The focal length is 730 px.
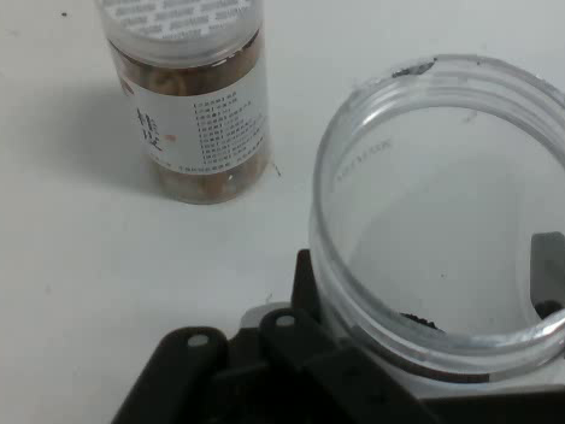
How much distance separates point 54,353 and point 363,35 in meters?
0.238

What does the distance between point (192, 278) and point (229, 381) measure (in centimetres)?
21.3

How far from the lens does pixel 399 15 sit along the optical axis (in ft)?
1.401

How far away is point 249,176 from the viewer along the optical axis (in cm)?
35.9

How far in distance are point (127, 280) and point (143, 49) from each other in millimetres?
120

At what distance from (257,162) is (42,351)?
0.128m

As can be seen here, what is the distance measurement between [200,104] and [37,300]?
4.85 inches

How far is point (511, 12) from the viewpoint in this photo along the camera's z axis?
0.427m

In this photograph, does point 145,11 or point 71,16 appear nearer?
point 145,11

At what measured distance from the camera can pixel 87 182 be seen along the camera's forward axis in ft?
1.218

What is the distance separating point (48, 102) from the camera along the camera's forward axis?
0.396 meters

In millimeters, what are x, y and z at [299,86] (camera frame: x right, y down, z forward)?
(9, -70, 401)

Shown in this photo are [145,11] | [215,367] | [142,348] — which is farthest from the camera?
[142,348]

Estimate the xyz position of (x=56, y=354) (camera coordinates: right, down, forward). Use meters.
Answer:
(-0.099, 0.062, 0.327)

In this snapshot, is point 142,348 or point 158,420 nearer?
point 158,420

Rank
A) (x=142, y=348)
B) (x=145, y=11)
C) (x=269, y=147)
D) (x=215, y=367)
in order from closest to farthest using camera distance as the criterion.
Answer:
(x=215, y=367) → (x=145, y=11) → (x=142, y=348) → (x=269, y=147)

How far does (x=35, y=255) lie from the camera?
35.1 cm

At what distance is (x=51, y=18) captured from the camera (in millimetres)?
427

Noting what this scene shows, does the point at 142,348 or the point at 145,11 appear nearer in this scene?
the point at 145,11

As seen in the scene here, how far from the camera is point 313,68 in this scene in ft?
1.336

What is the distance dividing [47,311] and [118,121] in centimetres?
10.9

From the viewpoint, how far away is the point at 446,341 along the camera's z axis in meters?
0.143

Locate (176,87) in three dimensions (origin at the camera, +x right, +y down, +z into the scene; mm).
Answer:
(-41, -49, 284)
